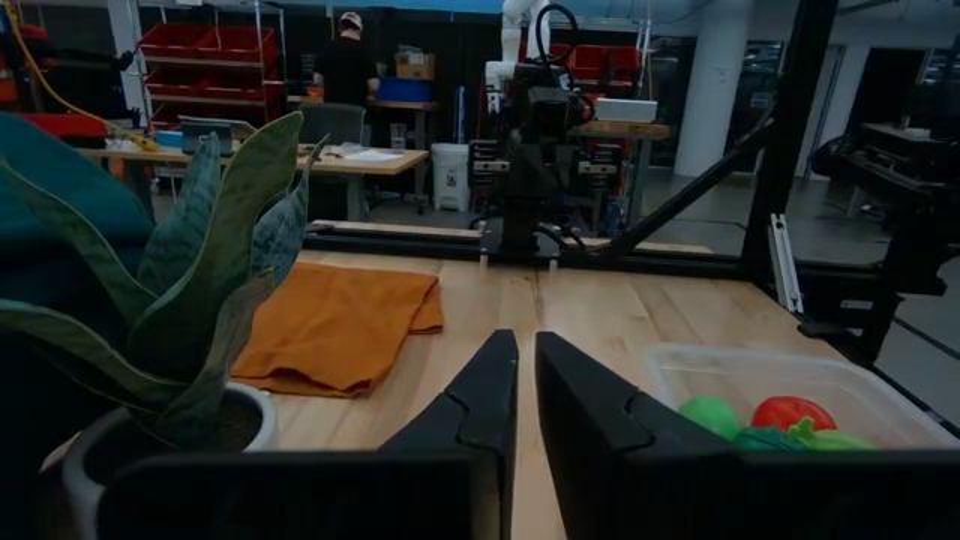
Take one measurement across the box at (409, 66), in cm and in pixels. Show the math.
Physical size ≈ 33.2 cm
Edge pixels: (396, 66), (434, 66)
Size in pixels = 434 − 396 = 38 px
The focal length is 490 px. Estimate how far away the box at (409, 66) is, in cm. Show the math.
Depth = focal length × physical size / size in pixels = 490 × 33.2 / 38 = 428.1 cm
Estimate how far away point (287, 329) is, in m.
0.501
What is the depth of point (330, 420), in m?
0.380
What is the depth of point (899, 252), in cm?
73.2
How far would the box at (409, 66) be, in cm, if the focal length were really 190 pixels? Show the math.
Depth = focal length × physical size / size in pixels = 190 × 33.2 / 38 = 166.0 cm
